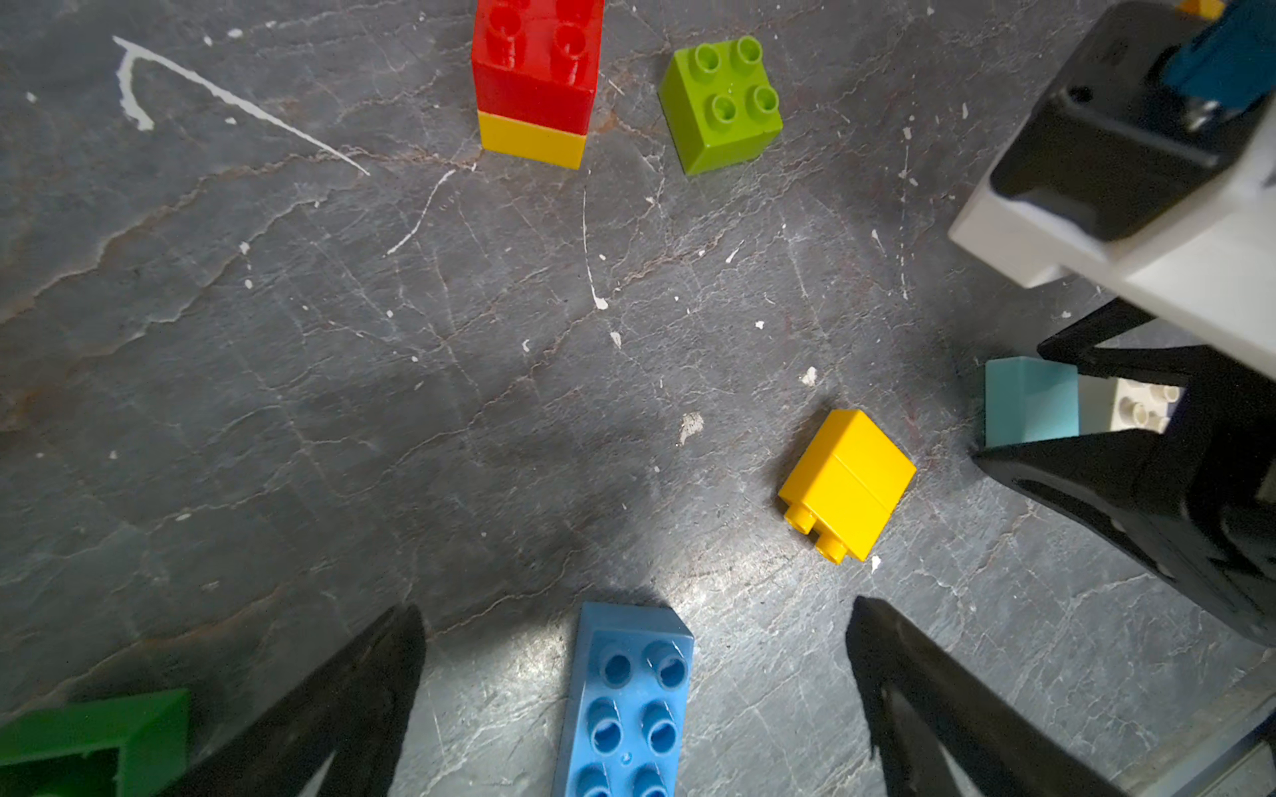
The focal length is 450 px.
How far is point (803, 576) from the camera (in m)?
0.163
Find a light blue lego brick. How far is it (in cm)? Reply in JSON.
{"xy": [1030, 388], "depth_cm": 18.0}
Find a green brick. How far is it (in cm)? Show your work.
Location: (720, 101)
Edges: (666, 117), (773, 89)
Apparent span = sqrt((773 - 666)^2 + (117 - 89)^2) = 111 px
True span ≈ 3.7 cm
Distance from the camera = focal length * true span / apparent span = 450 * 3.7 / 111 = 15.0 cm
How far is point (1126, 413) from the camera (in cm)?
18.4
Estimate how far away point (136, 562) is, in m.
0.115
